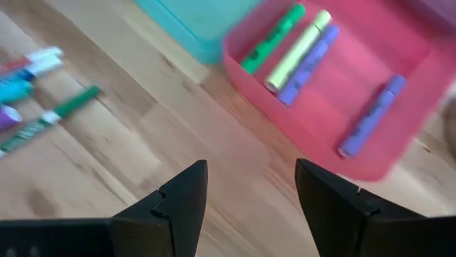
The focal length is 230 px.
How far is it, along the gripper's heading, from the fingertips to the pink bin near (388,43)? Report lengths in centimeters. 22.0 centimeters
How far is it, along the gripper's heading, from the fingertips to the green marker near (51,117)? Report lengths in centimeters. 12.6 centimeters
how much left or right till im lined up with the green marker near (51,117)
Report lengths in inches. 7.6 inches left
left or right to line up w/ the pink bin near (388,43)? right
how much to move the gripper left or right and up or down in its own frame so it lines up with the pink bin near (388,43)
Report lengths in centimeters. 19.2 centimeters right / 5.6 centimeters up
